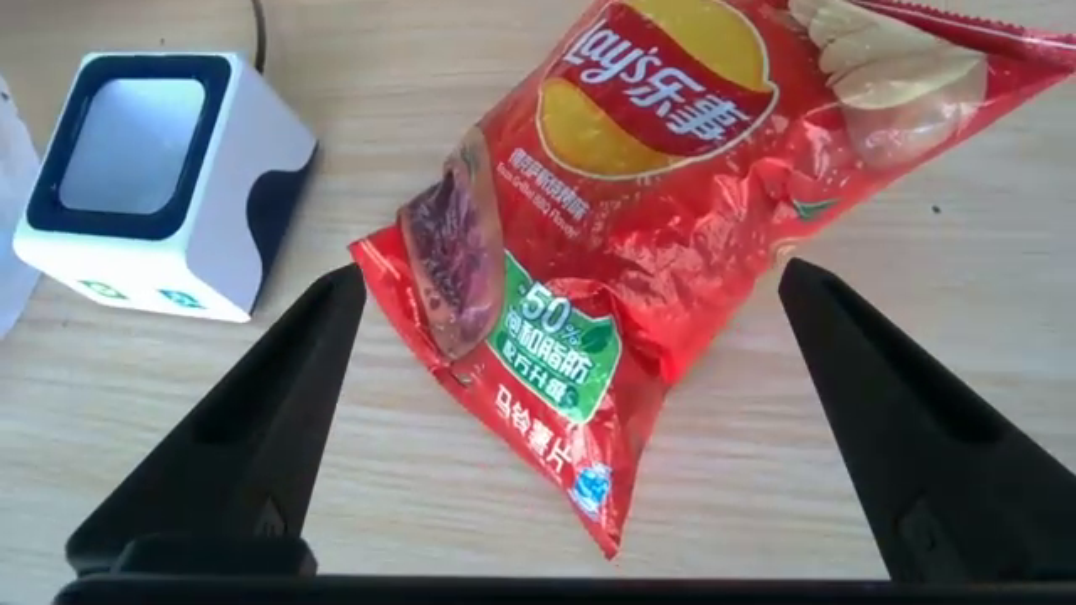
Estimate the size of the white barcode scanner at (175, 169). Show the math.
Actual span ≈ 13.6 cm
Endpoints: (123, 306), (220, 53)
Span in pixels = sqrt((220 - 123)^2 + (306 - 53)^2) = 271 px
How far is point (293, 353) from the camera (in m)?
0.092
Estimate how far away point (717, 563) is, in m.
0.205
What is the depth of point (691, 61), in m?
0.180
